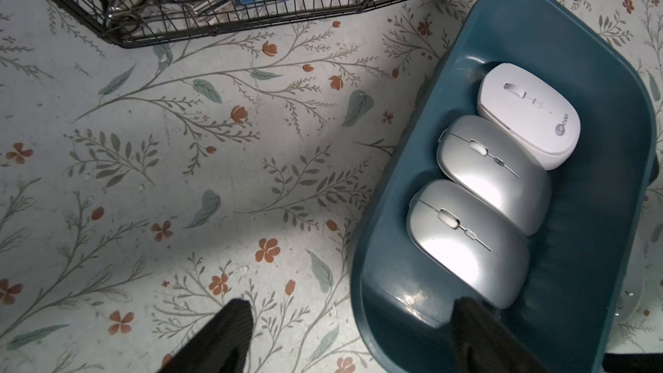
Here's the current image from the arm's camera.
Input: What's the depth of the teal storage box at <520, 30> in this frame, in centimeters?
Output: 20.5 cm.
Input: The white mouse at <520, 103> width, in centimeters?
Output: 5.4 cm.
Input: how long the white mouse at <520, 103> is, in centimeters?
Output: 8.9 cm.
